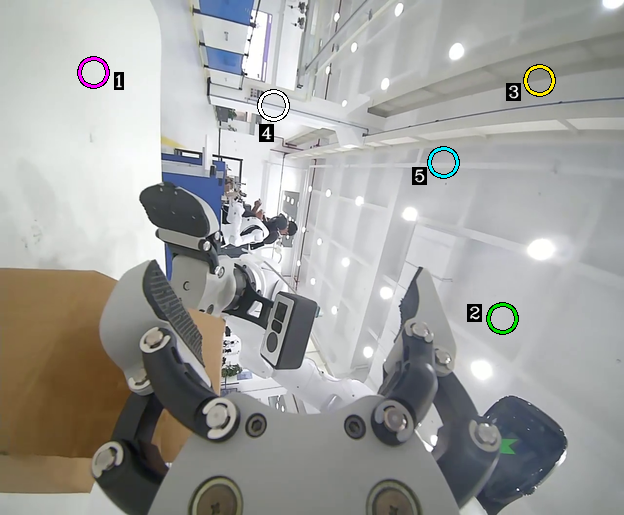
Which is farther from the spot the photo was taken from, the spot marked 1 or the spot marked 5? spot marked 5
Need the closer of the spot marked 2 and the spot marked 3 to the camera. spot marked 3
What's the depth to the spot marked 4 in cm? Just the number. 669
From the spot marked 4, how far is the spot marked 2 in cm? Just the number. 874
